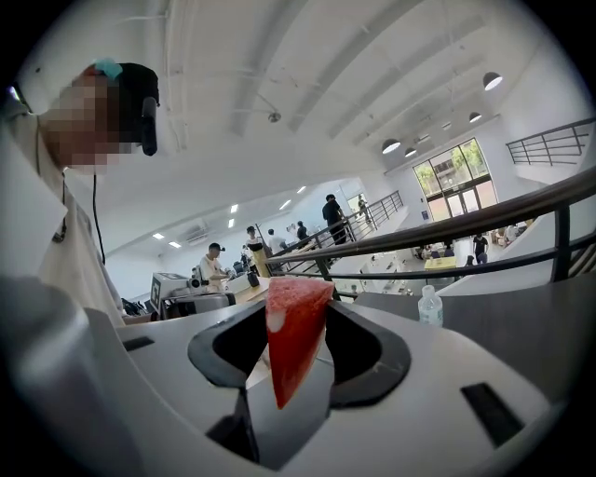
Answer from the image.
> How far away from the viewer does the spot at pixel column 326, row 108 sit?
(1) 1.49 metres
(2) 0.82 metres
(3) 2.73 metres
3
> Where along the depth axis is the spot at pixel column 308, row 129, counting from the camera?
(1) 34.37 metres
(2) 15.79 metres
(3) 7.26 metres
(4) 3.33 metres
4
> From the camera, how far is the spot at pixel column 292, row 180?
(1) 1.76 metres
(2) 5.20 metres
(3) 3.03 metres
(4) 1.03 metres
3
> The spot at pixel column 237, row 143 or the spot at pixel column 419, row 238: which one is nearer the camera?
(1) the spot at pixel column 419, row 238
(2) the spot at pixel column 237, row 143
1
